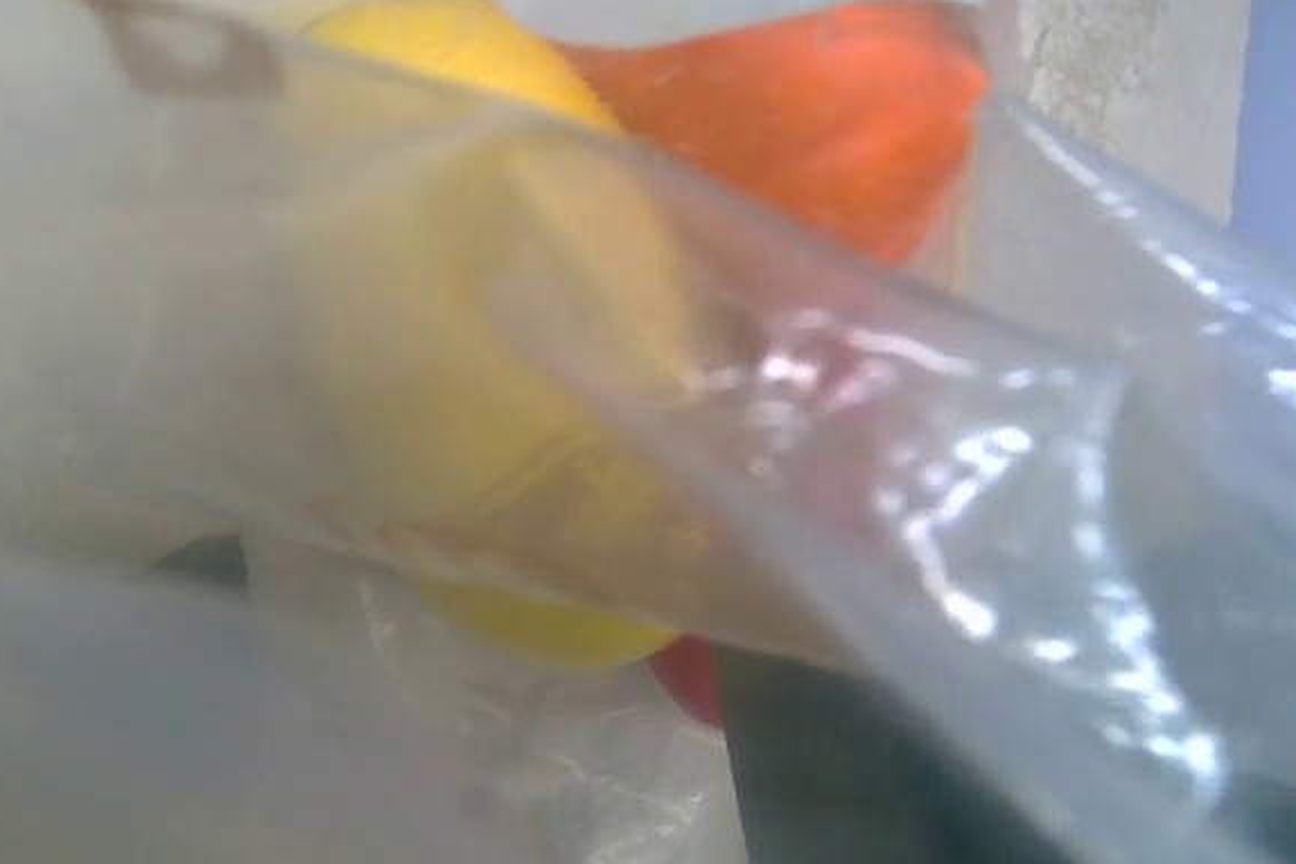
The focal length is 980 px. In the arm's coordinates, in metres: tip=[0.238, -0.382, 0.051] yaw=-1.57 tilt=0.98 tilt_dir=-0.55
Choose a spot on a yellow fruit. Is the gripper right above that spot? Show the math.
Yellow fruit: pixel (434, 456)
Spot straight below the gripper: (464, 557)
Error right in the image ≈ -0.002 m
Error up in the image ≈ 0.015 m
Image right, in the arm's axes = (cos(yaw), sin(yaw)) = (cos(-1.57), sin(-1.57)) = (0.001, -1.000)
Image up, in the arm's axes = (-sin(yaw), cos(yaw)) = (1.000, 0.001)
Move = error right × image right + error up × image up = -0.002 × (0.001, -1.000) + 0.015 × (1.000, 0.001) = (0.015, 0.002) m
Target = tip + move = (0.238, -0.382) + (0.015, 0.002) = (0.253, -0.380) m
Length of the move = √(0.015² + 0.002²) = 0.015 m
Lined up (within 0.02 m)? 0.015 < 0.02, so yes
